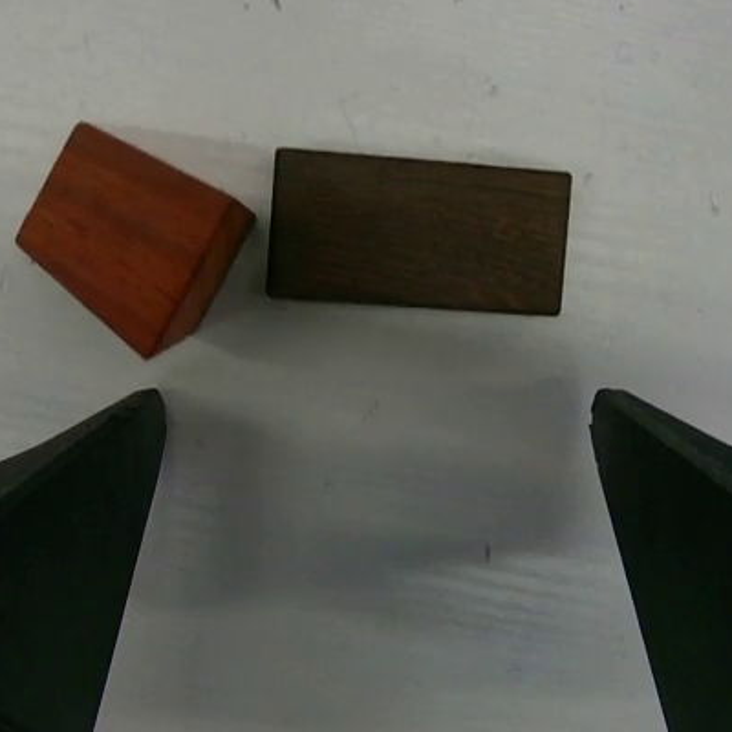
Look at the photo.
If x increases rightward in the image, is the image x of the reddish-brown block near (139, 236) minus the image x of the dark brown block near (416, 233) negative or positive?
Negative.

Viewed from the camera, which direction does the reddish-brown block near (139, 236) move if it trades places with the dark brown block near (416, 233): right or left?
Right.

